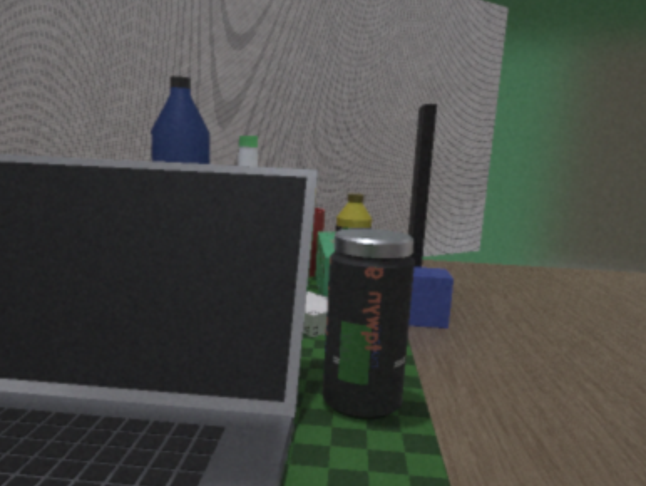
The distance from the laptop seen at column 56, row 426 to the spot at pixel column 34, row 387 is 67 millimeters.
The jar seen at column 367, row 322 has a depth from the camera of 402 millimeters.
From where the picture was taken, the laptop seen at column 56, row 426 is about 362 millimeters away.
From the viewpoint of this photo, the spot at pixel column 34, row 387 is 411 millimeters away.
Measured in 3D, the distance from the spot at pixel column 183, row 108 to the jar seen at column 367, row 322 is 514 millimeters.
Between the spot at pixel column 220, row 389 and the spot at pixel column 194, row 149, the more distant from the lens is the spot at pixel column 194, row 149.
